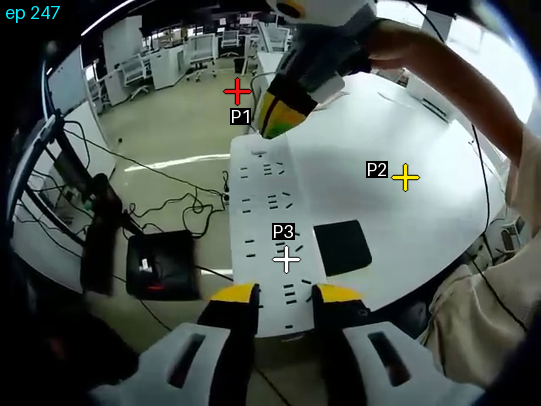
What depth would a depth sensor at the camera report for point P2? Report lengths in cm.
approx. 24.0cm
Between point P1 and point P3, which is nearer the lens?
point P3
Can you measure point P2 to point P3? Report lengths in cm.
approx. 24.1cm
